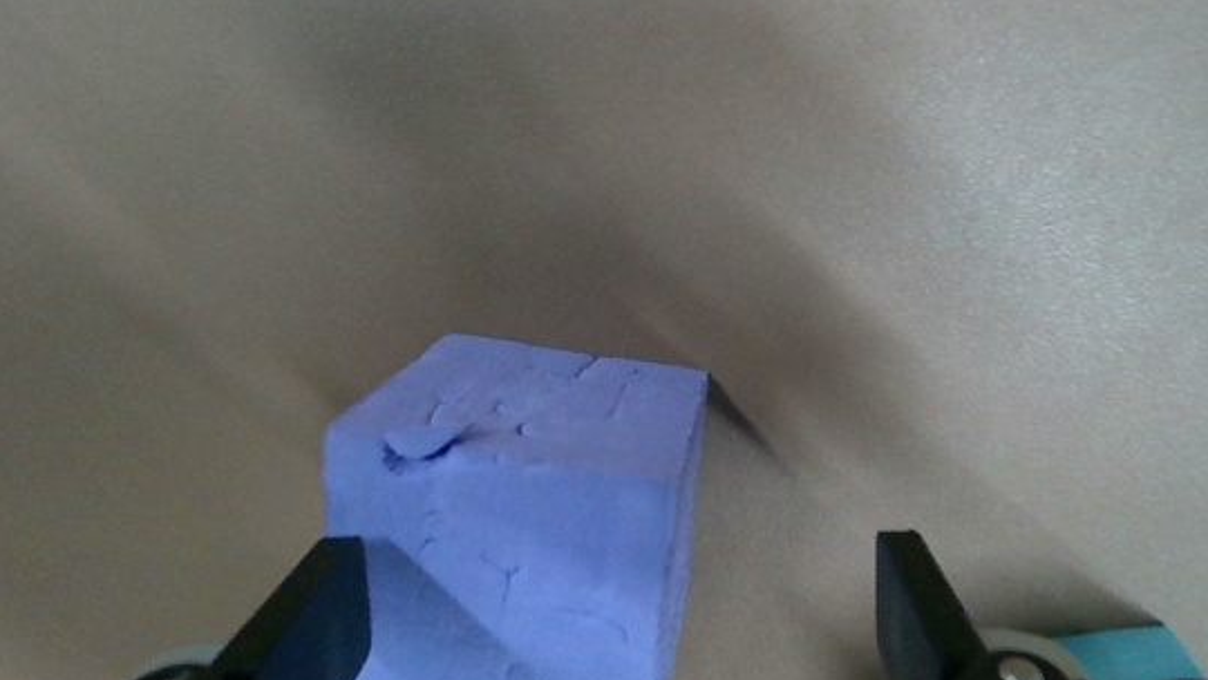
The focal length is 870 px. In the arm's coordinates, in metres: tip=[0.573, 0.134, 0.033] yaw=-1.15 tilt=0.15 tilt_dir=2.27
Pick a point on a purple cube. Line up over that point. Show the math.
Purple cube: at (522, 553)
Going straight down, the gripper lands at: (624, 544)
Gap right in the picture ≈ -0.011 m
Gap up in the picture ≈ 0.013 m
Picture right, in the arm's axes = (cos(yaw), sin(yaw)) = (cos(-1.15), sin(-1.15)) = (0.408, -0.913)
Picture up, in the arm's axes = (-sin(yaw), cos(yaw)) = (0.913, 0.408)
Move = gap right × picture right + gap up × picture up = -0.011 × (0.408, -0.913) + 0.013 × (0.913, 0.408) = (0.007, 0.015) m
Target = tip + move = (0.573, 0.134) + (0.007, 0.015) = (0.580, 0.149) m
Length of the move = √(0.007² + 0.015²) = 0.017 m
Lined up before the move (within 0.02 m)? 0.017 < 0.02, so yes
